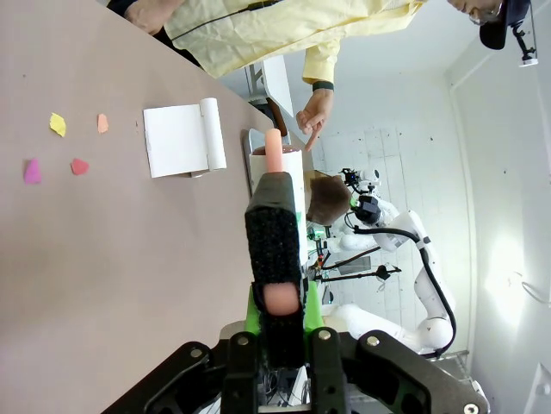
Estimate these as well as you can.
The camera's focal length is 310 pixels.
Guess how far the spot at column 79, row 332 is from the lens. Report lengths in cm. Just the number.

25.5

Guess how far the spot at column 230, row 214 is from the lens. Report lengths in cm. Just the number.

69.0

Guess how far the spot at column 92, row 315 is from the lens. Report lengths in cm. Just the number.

27.9

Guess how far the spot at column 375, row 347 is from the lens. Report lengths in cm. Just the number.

9.4

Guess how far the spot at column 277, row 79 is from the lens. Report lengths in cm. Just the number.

155.1

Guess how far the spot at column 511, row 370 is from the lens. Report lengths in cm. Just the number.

242.2

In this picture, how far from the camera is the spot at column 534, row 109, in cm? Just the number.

196.0

